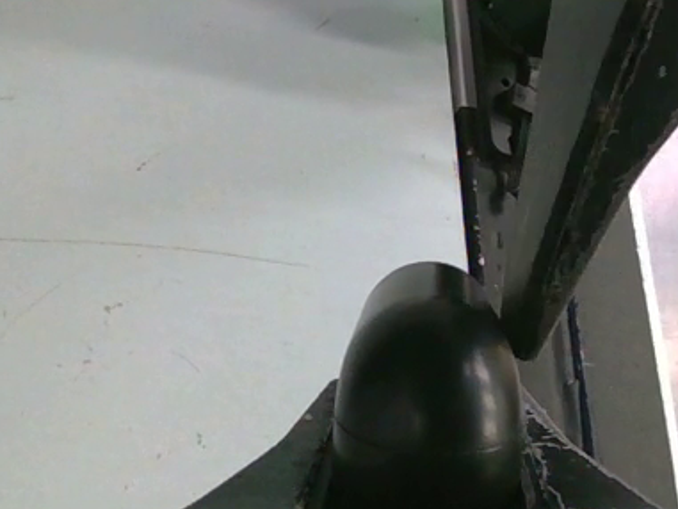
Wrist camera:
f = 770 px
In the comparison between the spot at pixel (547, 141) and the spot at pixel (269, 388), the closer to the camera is the spot at pixel (547, 141).
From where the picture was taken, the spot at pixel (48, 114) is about 14.6 inches away.
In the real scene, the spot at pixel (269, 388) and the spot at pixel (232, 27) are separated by 7.6 inches, point to point.
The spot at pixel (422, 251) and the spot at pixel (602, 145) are 13.0 inches apart.
